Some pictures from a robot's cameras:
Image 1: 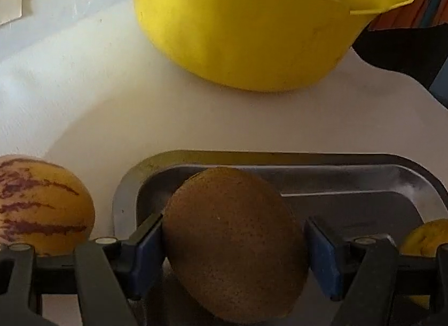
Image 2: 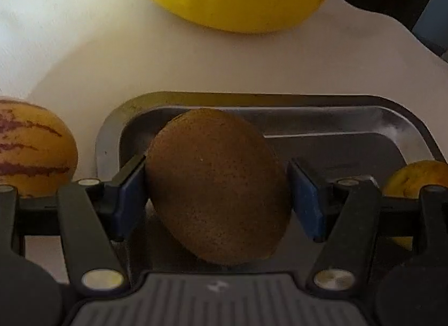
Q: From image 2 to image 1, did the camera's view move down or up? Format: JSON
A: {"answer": "up"}
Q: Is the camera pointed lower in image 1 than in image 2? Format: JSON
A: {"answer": "no"}
